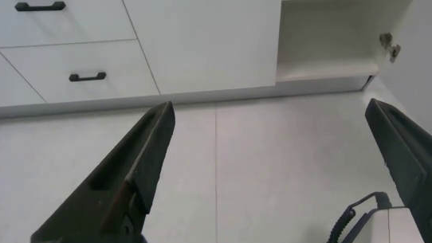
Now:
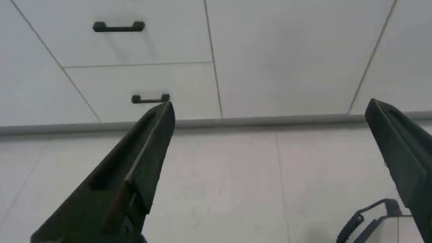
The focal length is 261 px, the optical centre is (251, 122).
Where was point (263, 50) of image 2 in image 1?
[180, 26]
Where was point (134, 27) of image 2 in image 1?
[54, 6]
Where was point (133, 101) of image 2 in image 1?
[71, 79]
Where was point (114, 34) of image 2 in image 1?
[37, 13]
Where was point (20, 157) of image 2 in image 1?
out of view
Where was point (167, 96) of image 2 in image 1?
[104, 73]
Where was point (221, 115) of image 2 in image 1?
[159, 92]
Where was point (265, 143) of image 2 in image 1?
[205, 118]
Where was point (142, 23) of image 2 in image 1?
[62, 3]
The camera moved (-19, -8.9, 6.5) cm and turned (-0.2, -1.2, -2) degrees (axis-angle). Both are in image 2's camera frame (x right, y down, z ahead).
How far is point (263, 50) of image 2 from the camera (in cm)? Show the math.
In image 1: (180, 26)
Lens distortion: small
With the camera's turn undone = (180, 26) rotated by (0.2, 1.2, 2) degrees = (189, 23)
Parallax in x = 189 - 263 = -74 px
Pixels from centre = 189 - 251 = -62 px
Depth = (focal length * move right - pixels from centre * move ahead) / parallax = (261 * (-19) - (-62) * 6.5) / (-74) = (-4959 - (-403)) / (-74) = -4556 / (-74) = 61.6 cm
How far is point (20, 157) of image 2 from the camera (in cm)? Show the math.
In image 1: out of view, so can't triangulate
Depth ~ 81.4 cm
